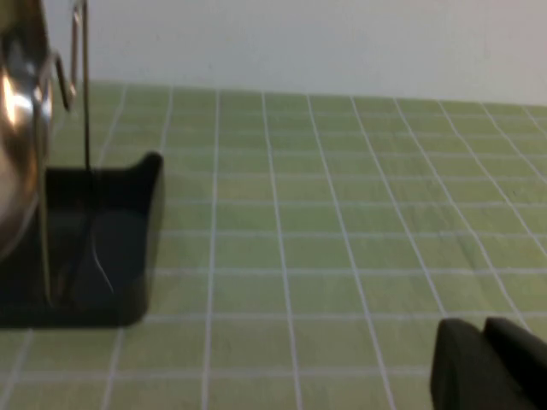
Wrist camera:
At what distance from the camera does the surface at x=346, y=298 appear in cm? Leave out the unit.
34.1
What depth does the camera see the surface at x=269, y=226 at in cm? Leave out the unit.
39.7
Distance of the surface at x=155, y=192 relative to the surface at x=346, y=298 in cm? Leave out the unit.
15.4
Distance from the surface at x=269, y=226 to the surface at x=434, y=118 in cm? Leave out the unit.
28.4
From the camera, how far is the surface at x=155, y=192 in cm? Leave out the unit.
37.1
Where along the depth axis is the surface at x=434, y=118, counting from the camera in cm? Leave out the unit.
57.7
